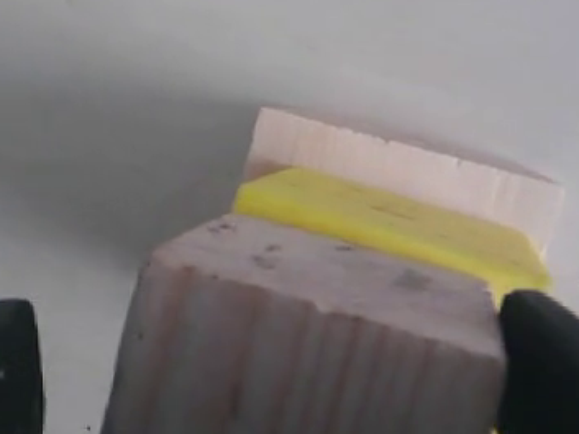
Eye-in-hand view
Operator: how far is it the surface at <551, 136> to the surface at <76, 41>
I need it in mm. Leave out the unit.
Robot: 179
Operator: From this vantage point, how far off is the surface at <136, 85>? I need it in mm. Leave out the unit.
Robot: 303
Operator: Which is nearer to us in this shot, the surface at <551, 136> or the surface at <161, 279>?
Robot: surface at <161, 279>
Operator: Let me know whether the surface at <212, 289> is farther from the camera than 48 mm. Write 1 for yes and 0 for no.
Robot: 1
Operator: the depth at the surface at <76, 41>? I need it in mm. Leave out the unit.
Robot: 306
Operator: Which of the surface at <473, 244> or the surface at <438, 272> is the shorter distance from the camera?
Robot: surface at <438, 272>
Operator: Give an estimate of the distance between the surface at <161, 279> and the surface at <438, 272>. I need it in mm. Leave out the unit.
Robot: 57
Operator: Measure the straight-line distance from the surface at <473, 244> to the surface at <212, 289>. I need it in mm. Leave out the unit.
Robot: 80
